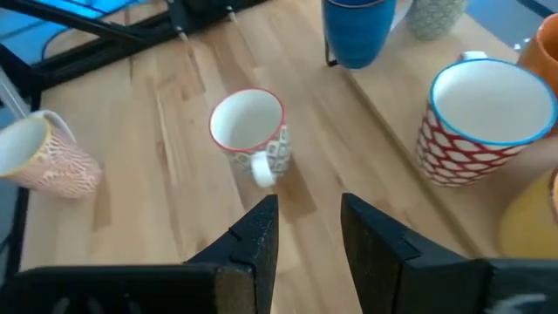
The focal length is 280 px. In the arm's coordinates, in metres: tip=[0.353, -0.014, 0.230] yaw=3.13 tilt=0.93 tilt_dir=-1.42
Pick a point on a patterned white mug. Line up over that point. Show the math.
Patterned white mug: pixel (251, 130)
Going straight down, the gripper lands at: (338, 287)
Gap right in the picture ≈ -0.089 m
Gap up in the picture ≈ 0.176 m
Picture right, in the arm's axes = (cos(yaw), sin(yaw)) = (cos(3.13), sin(3.13)) = (-1.000, 0.012)
Picture up, in the arm's axes = (-sin(yaw), cos(yaw)) = (-0.012, -1.000)
Move = gap right · picture right + gap up · picture up = -0.089 · (-1.000, 0.012) + 0.176 · (-0.012, -1.000) = (0.087, -0.177) m
New position = tip + move = (0.353, -0.014) + (0.087, -0.177) = (0.440, -0.191) m
Length of the move = √(0.087² + (-0.177)²) = 0.197 m
Already lined up (within 0.02 m)? 0.197 ≥ 0.02, so no
